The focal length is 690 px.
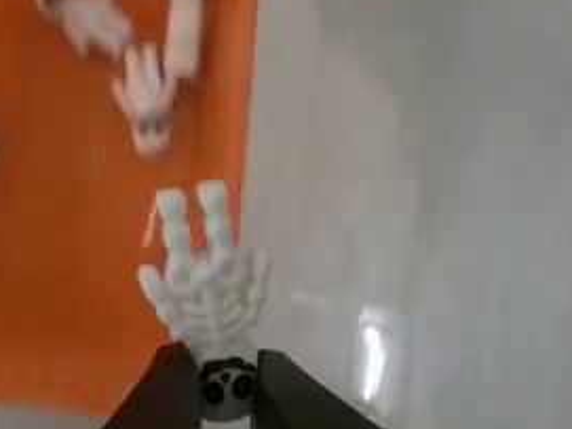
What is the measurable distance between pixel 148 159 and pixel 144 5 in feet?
0.177

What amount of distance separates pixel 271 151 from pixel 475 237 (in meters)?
0.071

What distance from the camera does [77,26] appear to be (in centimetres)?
22.1

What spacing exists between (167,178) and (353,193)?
0.061m

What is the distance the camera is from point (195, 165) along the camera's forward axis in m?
0.222

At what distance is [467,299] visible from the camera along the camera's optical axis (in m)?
0.229

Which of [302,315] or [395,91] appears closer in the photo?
[302,315]

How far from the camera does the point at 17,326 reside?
20.4 centimetres

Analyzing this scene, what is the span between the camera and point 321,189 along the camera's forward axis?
23.2 centimetres

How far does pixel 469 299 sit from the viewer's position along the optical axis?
0.229m

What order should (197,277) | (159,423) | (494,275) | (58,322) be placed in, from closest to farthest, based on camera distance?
(159,423), (197,277), (58,322), (494,275)

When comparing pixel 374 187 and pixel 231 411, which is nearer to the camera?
pixel 231 411

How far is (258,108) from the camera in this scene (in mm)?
236

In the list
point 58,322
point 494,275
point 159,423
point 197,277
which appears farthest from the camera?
point 494,275

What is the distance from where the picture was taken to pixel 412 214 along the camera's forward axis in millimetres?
234

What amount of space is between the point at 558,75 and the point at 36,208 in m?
0.179

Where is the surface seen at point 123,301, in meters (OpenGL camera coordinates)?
(-0.052, -0.027, -0.211)

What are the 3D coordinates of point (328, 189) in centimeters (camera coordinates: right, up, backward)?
(1.3, 0.8, -23.2)

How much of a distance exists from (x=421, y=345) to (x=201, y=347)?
0.444ft

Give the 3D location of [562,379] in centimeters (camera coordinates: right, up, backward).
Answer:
(8.4, -5.2, -22.7)

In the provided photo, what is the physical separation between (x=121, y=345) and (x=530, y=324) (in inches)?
5.08

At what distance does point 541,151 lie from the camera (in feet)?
0.800

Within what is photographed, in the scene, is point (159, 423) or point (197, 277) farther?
point (197, 277)
